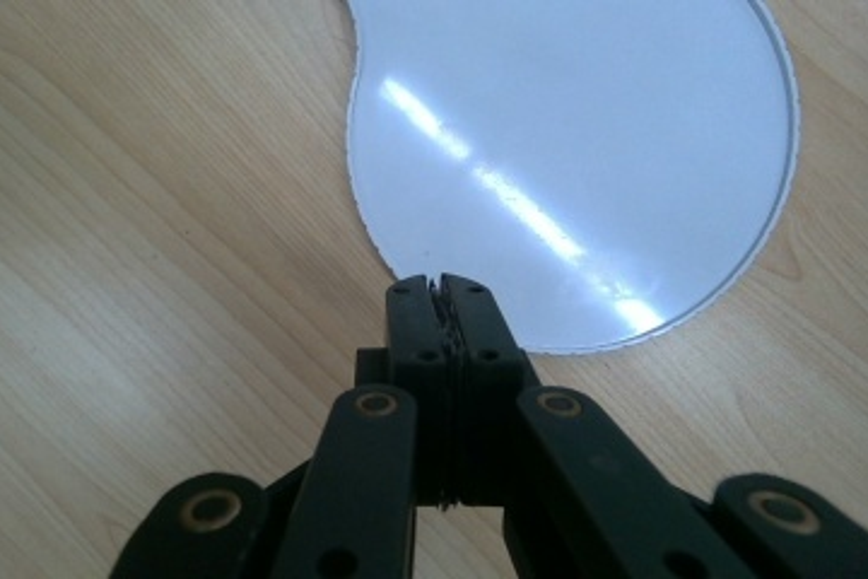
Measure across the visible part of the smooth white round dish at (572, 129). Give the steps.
True size: about 16.6 cm
Edges: (353, 177), (789, 177)
Size in pixels = 789 - 353 = 436 px
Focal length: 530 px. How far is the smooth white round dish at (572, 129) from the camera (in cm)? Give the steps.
Distance from the camera = focal length * true size / size in pixels = 530 * 16.6 / 436 = 20.2 cm
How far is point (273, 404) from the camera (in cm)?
22.7
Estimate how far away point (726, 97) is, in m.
0.198
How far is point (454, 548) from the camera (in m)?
0.225
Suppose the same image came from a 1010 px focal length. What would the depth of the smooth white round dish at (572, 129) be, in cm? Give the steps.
Distance from the camera = focal length * true size / size in pixels = 1010 * 16.6 / 436 = 38.5 cm
